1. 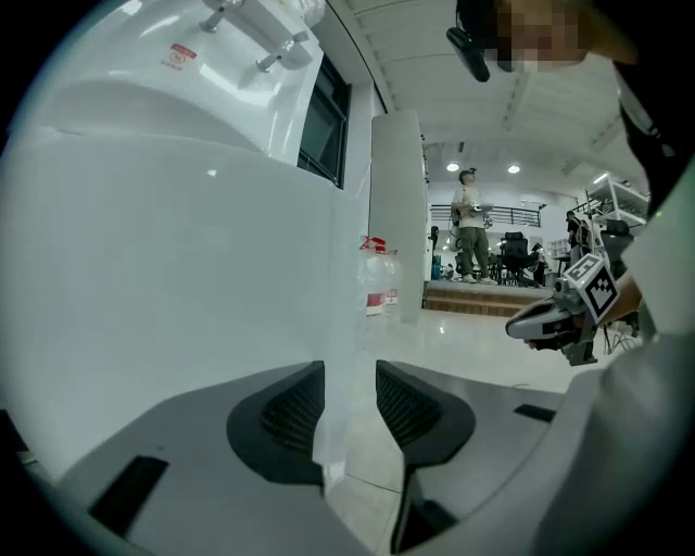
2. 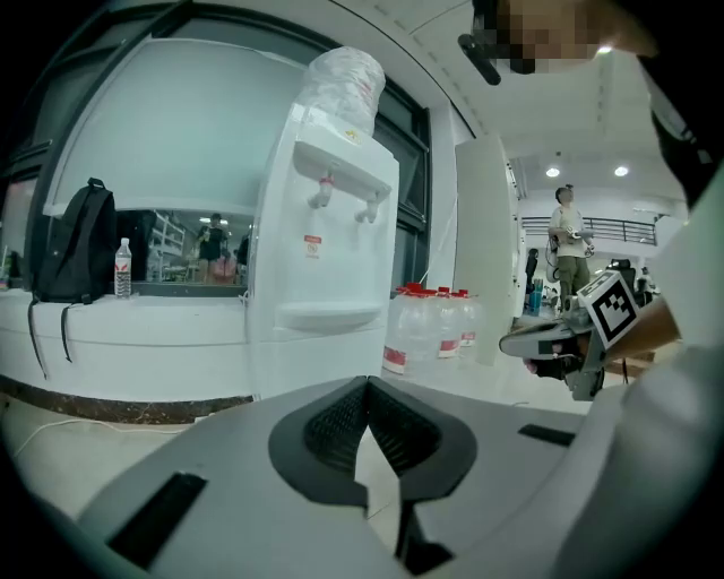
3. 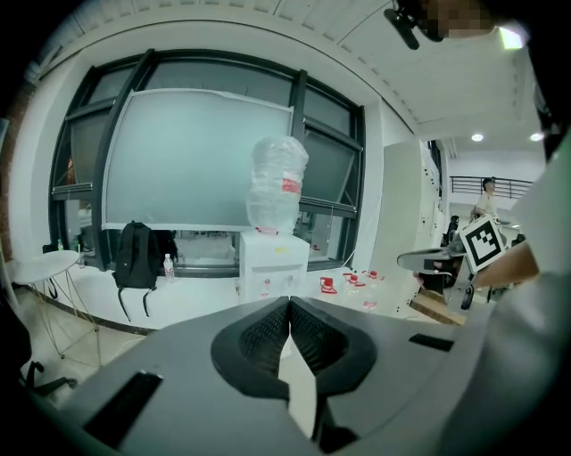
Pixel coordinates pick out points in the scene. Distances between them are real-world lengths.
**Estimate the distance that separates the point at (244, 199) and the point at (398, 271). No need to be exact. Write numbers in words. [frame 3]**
One hundred fifty-five centimetres

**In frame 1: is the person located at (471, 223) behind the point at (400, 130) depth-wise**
Yes

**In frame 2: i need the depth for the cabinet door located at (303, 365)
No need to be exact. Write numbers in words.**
Twenty-nine centimetres

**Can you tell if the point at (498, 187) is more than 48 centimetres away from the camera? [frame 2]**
Yes

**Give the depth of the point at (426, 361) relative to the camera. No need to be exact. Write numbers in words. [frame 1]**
Fifty-seven centimetres

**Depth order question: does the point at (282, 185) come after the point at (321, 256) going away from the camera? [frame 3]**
No

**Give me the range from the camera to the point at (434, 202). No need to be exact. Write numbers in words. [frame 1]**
Four hundred forty-seven centimetres

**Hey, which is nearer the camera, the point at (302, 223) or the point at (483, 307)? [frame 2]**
The point at (302, 223)

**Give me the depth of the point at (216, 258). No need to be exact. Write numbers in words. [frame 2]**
Sixty-five centimetres

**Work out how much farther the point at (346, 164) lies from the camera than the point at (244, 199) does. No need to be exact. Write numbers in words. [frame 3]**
Thirty-eight centimetres

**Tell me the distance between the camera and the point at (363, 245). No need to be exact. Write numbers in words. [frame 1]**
Seventy-seven centimetres

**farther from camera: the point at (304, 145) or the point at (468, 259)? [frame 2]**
The point at (468, 259)

